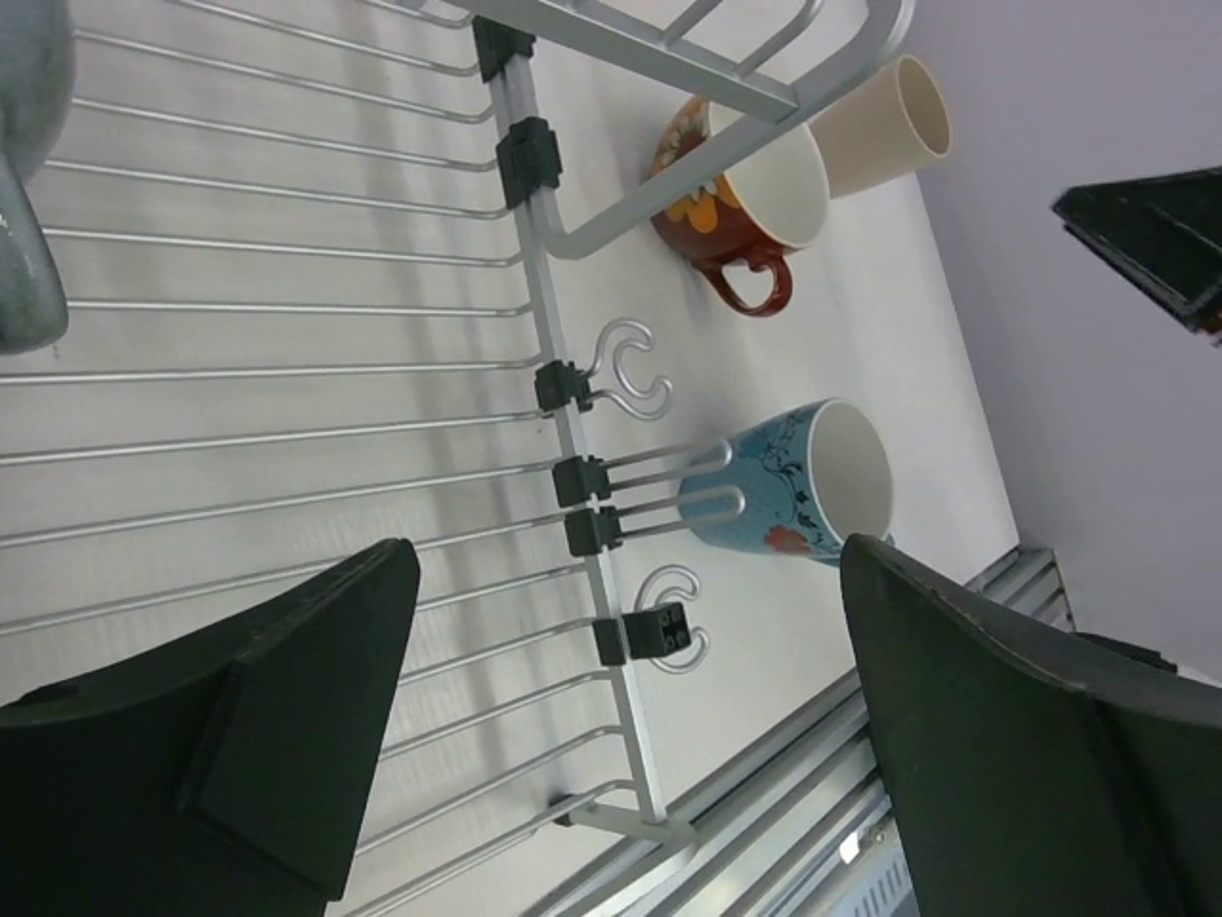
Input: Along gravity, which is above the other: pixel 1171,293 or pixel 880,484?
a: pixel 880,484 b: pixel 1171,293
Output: b: pixel 1171,293
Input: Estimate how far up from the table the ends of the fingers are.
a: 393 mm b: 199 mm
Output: b: 199 mm
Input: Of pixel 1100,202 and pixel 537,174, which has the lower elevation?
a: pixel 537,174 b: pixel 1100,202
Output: a: pixel 537,174
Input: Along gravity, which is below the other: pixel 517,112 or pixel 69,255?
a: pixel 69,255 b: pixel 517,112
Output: a: pixel 69,255
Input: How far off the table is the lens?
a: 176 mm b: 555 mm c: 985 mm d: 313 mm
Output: d: 313 mm
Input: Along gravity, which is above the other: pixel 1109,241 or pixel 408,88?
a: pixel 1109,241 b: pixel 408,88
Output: a: pixel 1109,241
